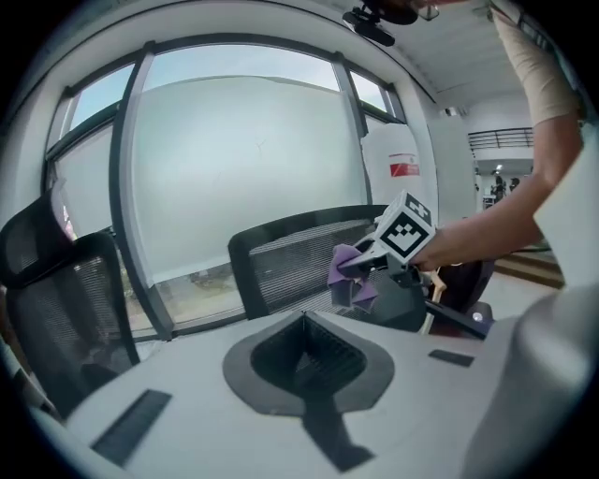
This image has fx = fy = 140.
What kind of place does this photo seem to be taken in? It seems to be an office or workspace.
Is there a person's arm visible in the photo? Yes, a person's arm is visible on the right side.
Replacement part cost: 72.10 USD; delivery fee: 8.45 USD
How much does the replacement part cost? The replacement part costs 72.10 USD.
How far away from the viewer does the spot at pixel (236, 155) sit? It's roughly 730 mm from the lens.
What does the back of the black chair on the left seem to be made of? It seems to be made of mesh fabric in a plastic frame.
Find the distance between the spot at pixel (289, 204) and the camera. The spot at pixel (289, 204) sits about 913 mm away.
